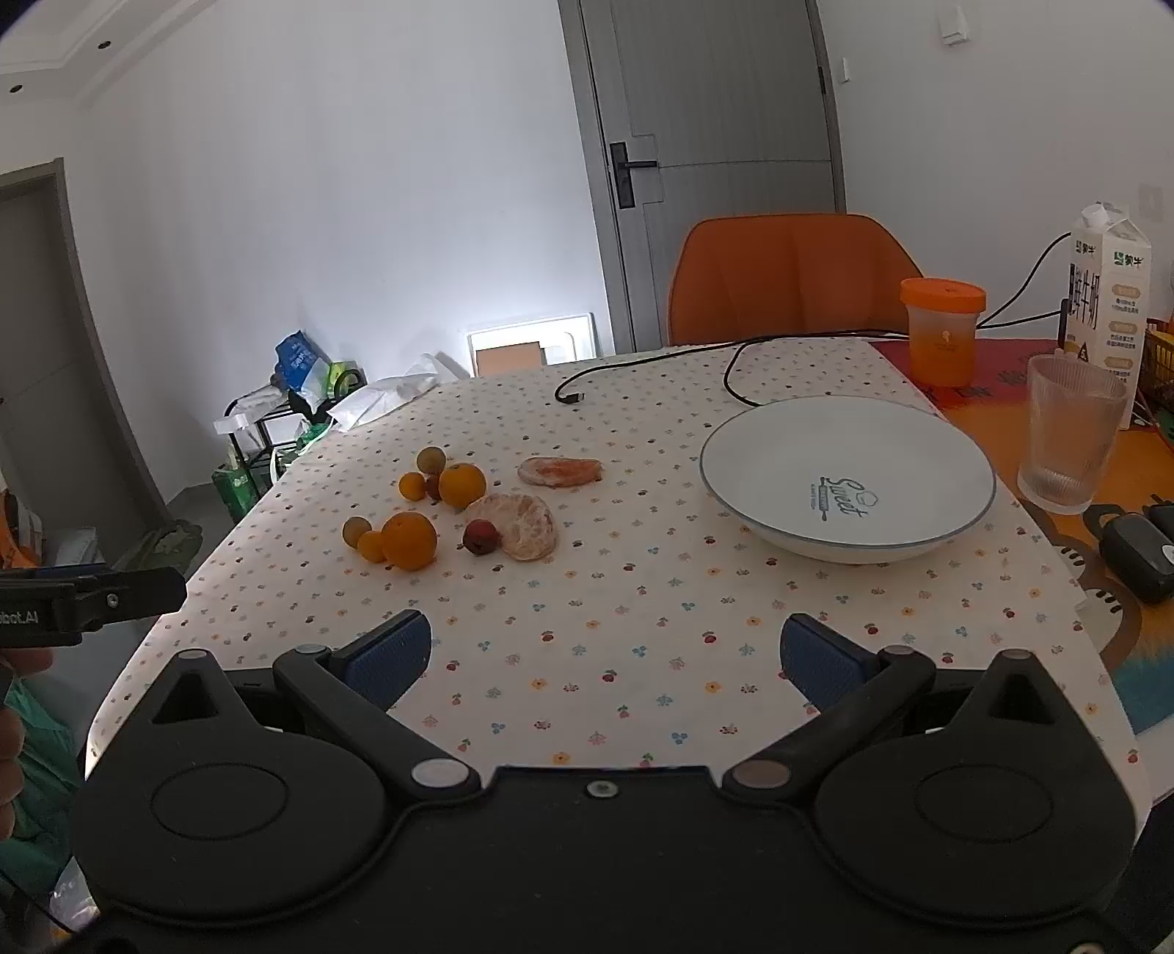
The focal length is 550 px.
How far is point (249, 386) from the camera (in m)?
2.066
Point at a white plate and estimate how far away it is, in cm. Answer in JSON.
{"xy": [829, 478], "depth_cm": 38.9}
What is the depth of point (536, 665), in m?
0.287
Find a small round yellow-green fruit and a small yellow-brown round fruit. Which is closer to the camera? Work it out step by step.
Small round yellow-green fruit: pixel (425, 455), depth ~ 50.5 cm
Small yellow-brown round fruit: pixel (409, 534), depth ~ 36.9 cm
Compare the depths: 36.9 < 50.5
Closer: small yellow-brown round fruit
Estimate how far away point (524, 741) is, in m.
0.244
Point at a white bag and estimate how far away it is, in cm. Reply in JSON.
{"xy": [376, 398], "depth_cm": 67.5}
